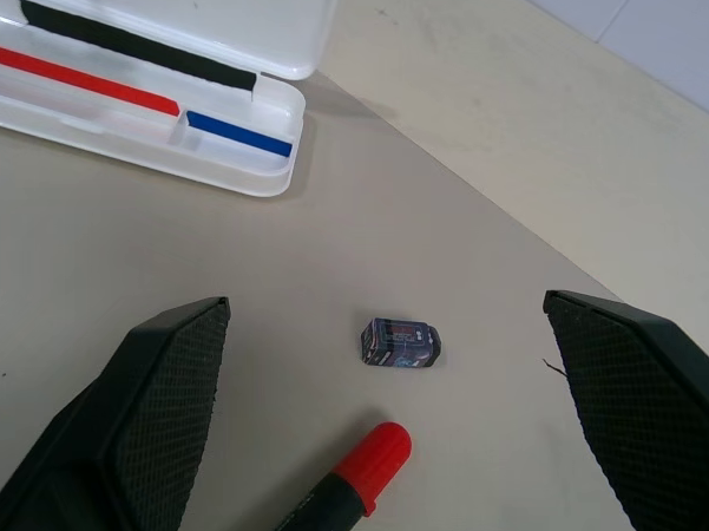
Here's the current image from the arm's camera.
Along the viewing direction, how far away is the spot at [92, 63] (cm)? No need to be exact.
24 centimetres
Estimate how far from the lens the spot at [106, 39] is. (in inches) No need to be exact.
10 inches
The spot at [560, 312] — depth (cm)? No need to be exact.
10 centimetres
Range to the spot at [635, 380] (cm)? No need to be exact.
7 centimetres
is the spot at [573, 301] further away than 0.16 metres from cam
No
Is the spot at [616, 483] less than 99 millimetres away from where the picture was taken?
Yes
